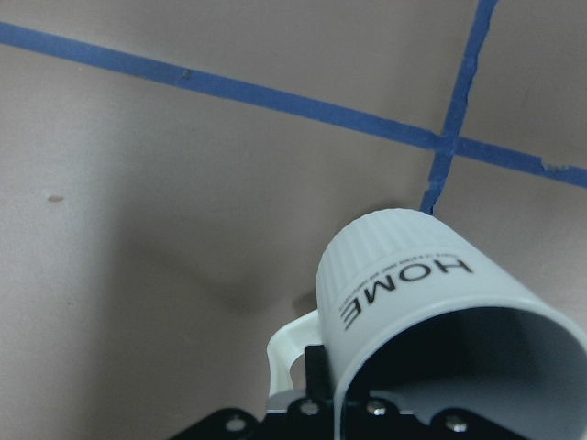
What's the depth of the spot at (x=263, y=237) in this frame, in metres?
0.225 metres
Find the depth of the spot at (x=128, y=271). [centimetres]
22.2 centimetres
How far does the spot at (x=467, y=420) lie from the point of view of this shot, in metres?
0.104 metres
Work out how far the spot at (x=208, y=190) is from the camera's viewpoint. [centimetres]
21.9 centimetres
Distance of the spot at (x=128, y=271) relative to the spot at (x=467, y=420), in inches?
7.0 inches
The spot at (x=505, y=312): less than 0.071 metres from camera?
No
